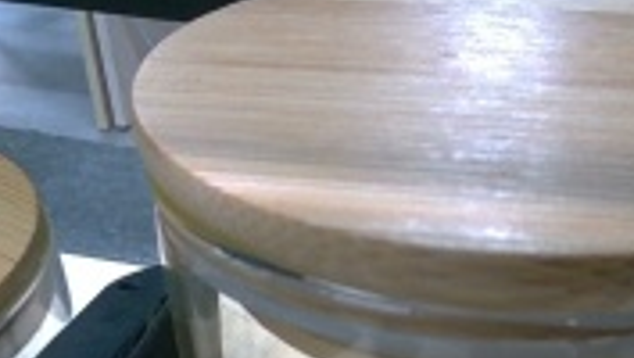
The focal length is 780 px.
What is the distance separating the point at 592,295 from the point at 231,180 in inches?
0.93

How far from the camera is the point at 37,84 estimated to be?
1.98 meters

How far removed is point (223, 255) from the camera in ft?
0.17

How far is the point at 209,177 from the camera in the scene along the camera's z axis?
0.168ft

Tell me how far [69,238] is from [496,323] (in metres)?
1.50

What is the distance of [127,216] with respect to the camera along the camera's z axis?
1.52 meters

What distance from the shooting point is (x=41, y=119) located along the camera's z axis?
5.991 feet

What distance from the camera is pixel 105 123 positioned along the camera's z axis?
1.77 m

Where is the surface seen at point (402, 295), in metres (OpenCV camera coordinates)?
(0.005, 0.007, 0.046)

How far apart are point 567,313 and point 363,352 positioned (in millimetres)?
13

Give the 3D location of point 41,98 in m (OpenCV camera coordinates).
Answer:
(-0.640, -0.183, 1.912)

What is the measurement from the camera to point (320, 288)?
0.05 meters

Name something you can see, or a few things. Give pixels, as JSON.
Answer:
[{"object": "wooden lid", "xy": [506, 119]}]

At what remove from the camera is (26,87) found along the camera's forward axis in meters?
1.96
